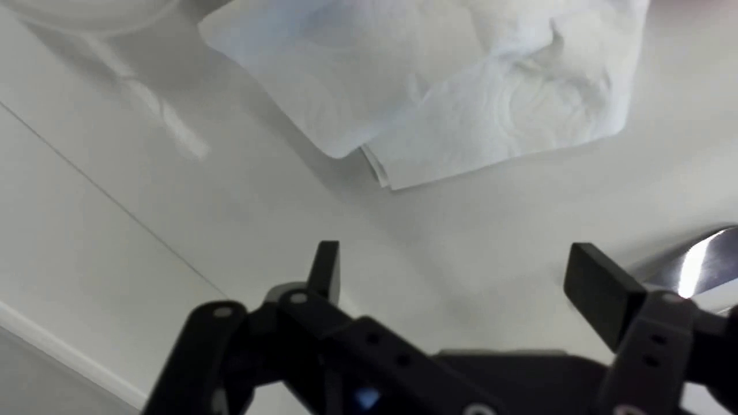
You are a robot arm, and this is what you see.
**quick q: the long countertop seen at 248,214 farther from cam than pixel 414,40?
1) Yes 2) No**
1) Yes

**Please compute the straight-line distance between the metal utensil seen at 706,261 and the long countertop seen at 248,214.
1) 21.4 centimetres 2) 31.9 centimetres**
2) 31.9 centimetres

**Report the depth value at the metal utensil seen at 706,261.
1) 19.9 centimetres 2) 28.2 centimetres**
2) 28.2 centimetres

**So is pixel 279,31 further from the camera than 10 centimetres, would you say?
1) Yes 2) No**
1) Yes

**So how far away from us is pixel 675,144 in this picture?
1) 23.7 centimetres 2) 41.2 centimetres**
1) 23.7 centimetres

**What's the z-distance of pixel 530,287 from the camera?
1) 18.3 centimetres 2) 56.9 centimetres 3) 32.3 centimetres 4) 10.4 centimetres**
3) 32.3 centimetres

